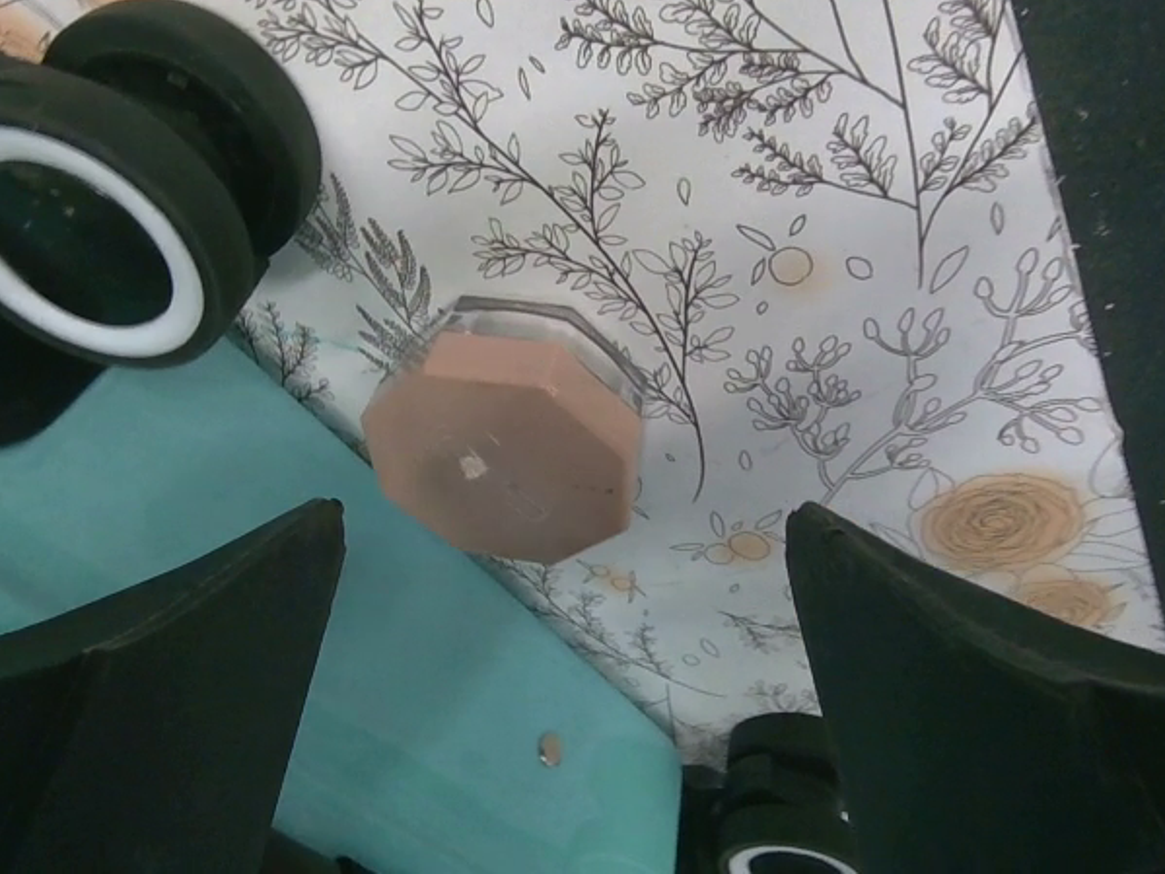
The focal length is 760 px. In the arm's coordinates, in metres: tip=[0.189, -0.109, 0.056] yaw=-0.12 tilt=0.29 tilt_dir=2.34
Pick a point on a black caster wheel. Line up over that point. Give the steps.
Black caster wheel: pixel (763, 839)
Going straight down, the gripper lands at: (585, 444)
Error right in the image ~ 0.064 m
Error up in the image ~ -0.162 m
Image right, in the arm's axes = (cos(yaw), sin(yaw)) = (cos(-0.12), sin(-0.12)) = (0.993, -0.120)
Image up, in the arm's axes = (-sin(yaw), cos(yaw)) = (0.120, 0.993)
Move = error right * image right + error up * image up = 0.064 * (0.993, -0.120) + (-0.162) * (0.120, 0.993) = (0.044, -0.169) m
Target = tip + move = (0.189, -0.109) + (0.044, -0.169) = (0.233, -0.278) m
Distance to move = sqrt(0.044**2 + (-0.169)**2) = 0.175 m
Lined up already (within 0.02 m)? 0.175 >= 0.02, so no
